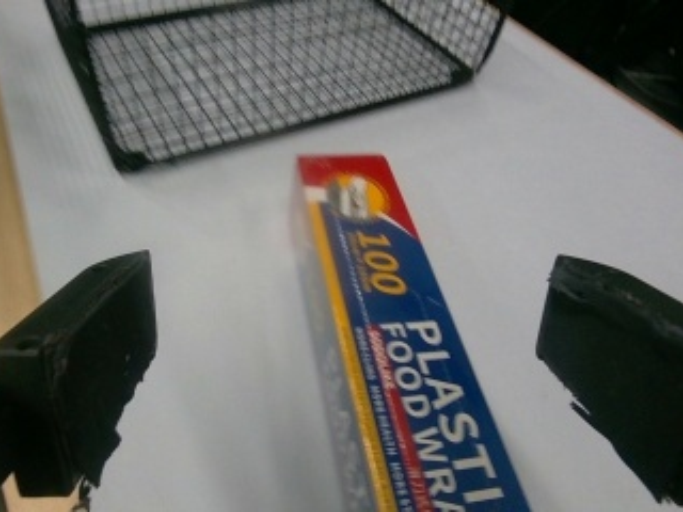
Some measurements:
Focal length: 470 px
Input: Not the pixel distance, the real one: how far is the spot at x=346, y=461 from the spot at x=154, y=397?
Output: 9.6 centimetres.
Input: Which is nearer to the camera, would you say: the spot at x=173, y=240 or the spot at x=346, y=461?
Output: The spot at x=346, y=461.
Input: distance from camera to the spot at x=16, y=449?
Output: 5.9 centimetres.
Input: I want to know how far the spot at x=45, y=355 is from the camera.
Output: 5.7 centimetres.
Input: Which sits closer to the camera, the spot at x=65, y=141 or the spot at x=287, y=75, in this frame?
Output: The spot at x=65, y=141.
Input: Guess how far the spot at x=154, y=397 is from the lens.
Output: 21.7 centimetres.
